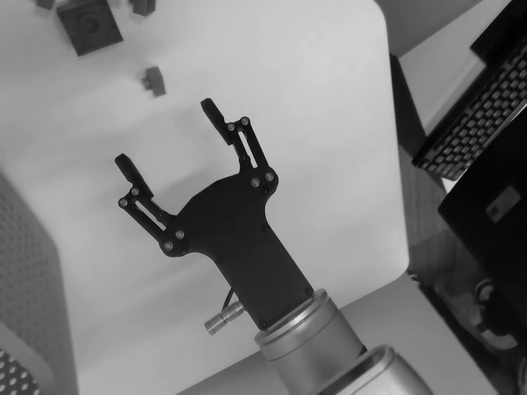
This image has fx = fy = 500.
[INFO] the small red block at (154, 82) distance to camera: 0.355 m
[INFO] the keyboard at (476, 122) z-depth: 0.813 m
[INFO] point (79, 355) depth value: 0.533 m
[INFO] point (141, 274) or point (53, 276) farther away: point (141, 274)
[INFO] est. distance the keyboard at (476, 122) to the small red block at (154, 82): 0.626 m
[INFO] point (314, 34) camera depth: 0.396 m
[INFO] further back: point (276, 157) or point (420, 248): point (420, 248)
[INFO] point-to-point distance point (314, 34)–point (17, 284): 0.278 m
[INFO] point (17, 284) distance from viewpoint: 0.307 m
